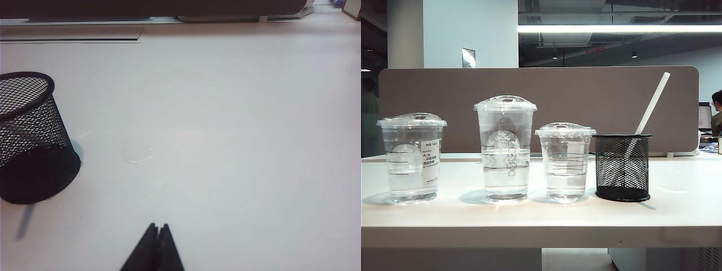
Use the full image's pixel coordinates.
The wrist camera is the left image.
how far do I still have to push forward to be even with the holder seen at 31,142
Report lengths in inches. 5.1
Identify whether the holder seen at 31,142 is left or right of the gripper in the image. left
